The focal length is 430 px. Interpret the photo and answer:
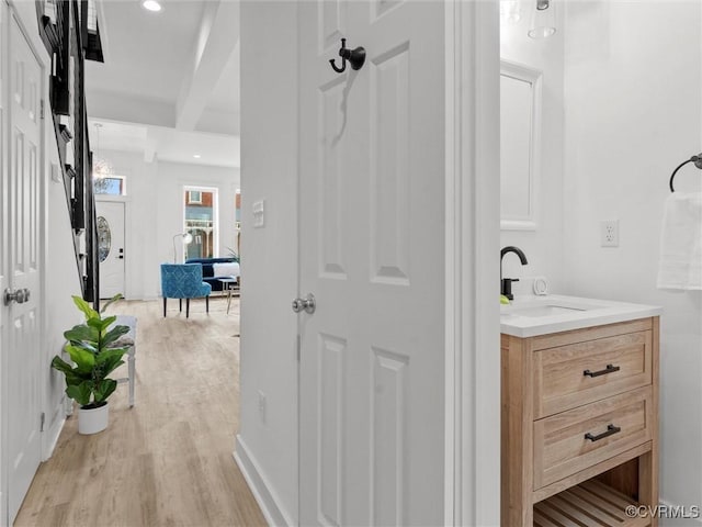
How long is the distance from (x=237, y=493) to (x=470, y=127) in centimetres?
183

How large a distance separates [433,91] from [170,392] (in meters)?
3.06

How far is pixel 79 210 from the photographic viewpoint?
2.88 m

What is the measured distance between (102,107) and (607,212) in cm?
604

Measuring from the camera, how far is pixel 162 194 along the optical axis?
9031mm

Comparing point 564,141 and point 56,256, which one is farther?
point 56,256

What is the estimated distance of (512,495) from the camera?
1.23 metres

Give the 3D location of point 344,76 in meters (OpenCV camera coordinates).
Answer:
(-0.02, -0.53, 1.19)

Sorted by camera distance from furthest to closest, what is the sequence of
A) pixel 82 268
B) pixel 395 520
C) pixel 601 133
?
pixel 82 268
pixel 601 133
pixel 395 520

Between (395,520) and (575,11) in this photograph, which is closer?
(395,520)

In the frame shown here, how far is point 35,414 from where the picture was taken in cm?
205

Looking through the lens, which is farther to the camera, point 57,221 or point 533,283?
point 57,221

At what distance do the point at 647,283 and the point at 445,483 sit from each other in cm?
147

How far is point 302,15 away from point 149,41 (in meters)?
3.60

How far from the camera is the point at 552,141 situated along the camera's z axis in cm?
206

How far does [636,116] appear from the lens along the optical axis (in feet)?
6.00

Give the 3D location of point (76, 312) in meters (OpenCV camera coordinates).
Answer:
(-2.04, 0.36, 3.15)

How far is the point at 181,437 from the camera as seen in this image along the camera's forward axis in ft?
8.02

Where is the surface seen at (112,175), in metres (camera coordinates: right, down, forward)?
(-4.67, -1.73, 8.33)

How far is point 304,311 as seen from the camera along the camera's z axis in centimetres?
144

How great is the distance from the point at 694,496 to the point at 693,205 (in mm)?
1121

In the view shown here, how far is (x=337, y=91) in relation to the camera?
124cm

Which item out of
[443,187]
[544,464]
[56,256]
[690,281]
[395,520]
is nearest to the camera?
[443,187]
